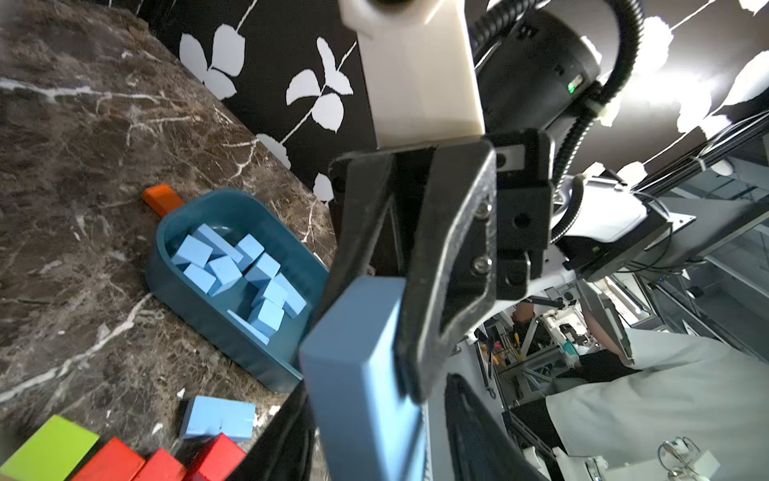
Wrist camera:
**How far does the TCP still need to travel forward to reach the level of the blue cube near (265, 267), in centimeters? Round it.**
25 centimeters

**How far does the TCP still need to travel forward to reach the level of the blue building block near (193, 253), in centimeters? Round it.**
20 centimeters

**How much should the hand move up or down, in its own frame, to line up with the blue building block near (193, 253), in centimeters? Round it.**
7 centimeters down

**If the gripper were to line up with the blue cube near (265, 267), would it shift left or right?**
Left

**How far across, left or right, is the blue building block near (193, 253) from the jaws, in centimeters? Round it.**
20 centimeters left

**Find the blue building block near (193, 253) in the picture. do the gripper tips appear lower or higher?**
Lower

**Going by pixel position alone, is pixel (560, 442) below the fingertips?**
Yes

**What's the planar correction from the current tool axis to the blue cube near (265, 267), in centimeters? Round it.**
15 centimeters left; 12 centimeters down

